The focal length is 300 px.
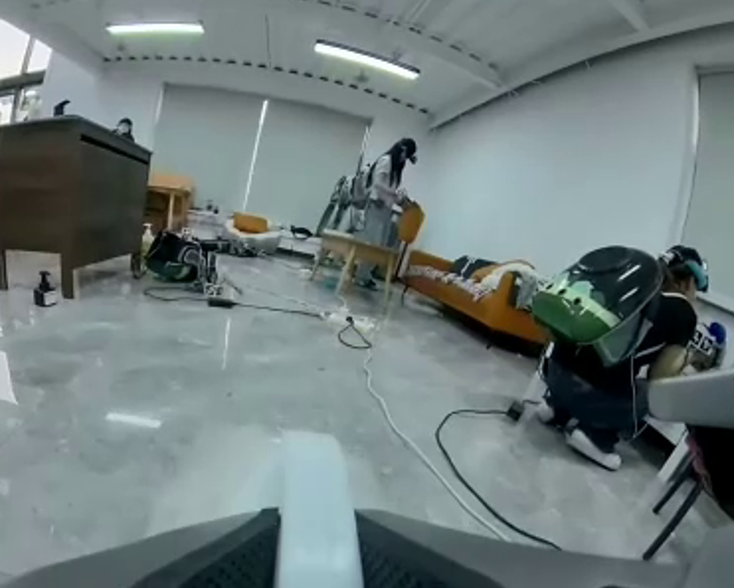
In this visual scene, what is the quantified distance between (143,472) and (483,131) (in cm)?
455.1

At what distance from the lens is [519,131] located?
313.9 centimetres

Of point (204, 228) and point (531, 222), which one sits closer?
point (531, 222)

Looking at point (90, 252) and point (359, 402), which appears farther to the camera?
point (90, 252)

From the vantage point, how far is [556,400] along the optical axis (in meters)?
1.02

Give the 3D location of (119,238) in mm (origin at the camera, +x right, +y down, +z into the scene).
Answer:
(-1282, -371, 1284)

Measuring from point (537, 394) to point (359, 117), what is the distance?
5.02 m

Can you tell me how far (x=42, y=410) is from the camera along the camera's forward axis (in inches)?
13.48

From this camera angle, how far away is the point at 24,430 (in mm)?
280

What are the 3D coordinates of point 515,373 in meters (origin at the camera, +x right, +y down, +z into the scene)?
(0.886, 0.427, 1.688)

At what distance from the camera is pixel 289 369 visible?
2.882ft

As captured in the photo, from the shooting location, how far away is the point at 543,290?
0.93 m

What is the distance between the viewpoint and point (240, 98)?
440.1cm

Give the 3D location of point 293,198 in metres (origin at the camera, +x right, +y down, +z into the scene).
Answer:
(-1.185, -1.647, 5.028)

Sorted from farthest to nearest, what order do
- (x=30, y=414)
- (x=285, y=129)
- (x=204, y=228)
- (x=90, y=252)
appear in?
(x=285, y=129) → (x=204, y=228) → (x=90, y=252) → (x=30, y=414)

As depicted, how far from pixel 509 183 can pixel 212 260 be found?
3.05 meters

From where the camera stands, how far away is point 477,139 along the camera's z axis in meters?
3.84

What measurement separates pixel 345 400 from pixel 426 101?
5117 mm

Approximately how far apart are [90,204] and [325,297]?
60.08 inches

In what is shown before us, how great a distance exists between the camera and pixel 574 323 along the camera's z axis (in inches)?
31.35

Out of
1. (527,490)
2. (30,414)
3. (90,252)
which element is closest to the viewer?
(30,414)

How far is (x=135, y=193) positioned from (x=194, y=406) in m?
1.51

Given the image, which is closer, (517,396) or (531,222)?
(517,396)
